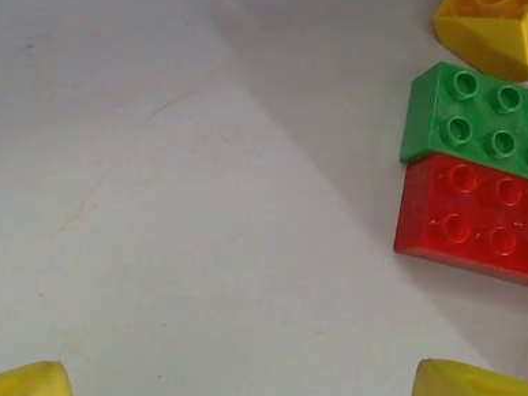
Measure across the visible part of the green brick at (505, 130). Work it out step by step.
Actual size ≈ 2.8 cm
Edge pixels: (499, 168), (514, 84)
Size in pixels = √((514 − 499)² + (168 − 84)²) = 85 px
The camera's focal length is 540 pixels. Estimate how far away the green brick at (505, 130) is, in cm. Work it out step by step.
Distance = focal length × actual size / size in pixels = 540 × 2.8 / 85 = 17.8 cm
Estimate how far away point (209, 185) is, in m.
0.176
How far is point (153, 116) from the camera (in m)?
0.176
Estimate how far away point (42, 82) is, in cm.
17.2
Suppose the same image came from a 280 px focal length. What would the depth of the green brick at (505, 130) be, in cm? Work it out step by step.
Distance = focal length × actual size / size in pixels = 280 × 2.8 / 85 = 9.2 cm
